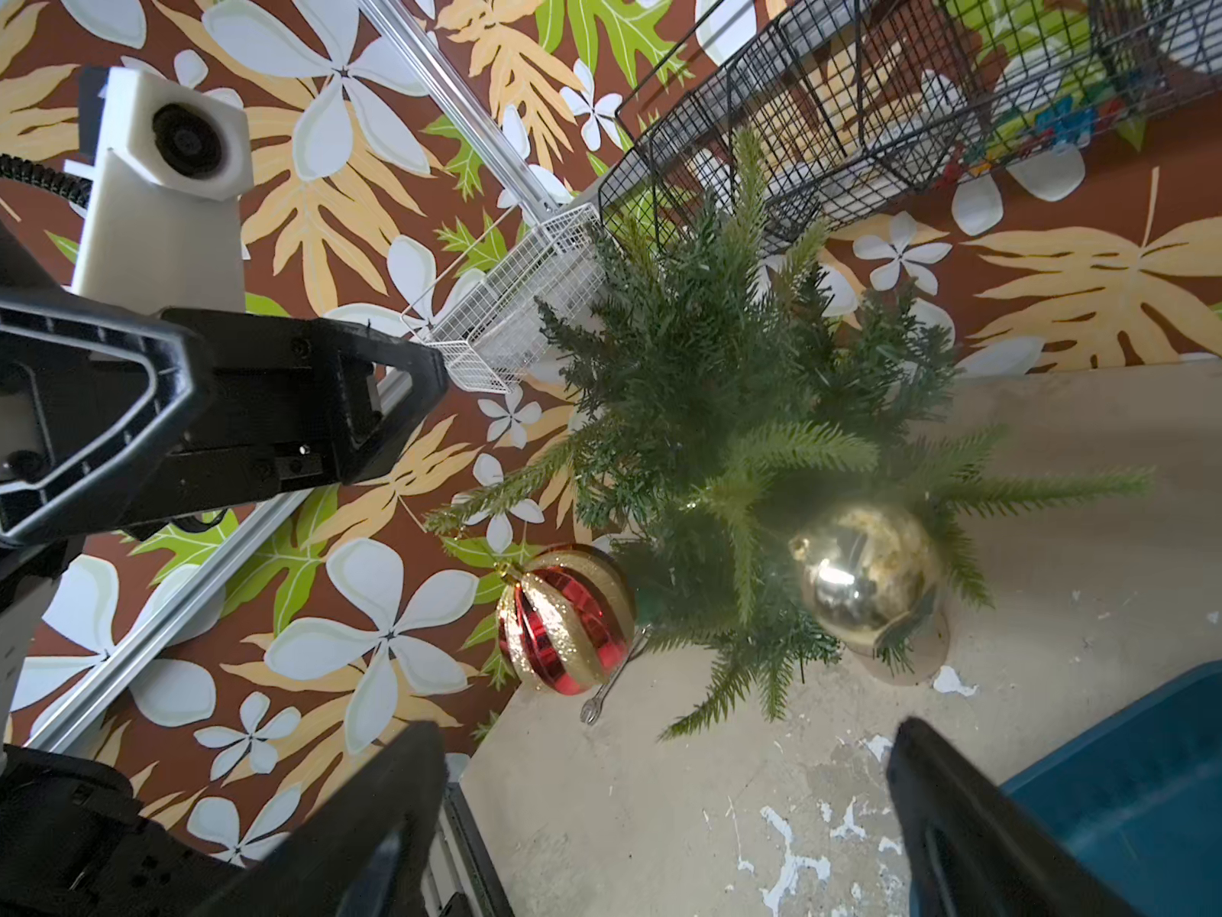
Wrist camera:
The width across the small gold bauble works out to 7.1 cm.
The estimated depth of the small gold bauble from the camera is 25.7 cm.
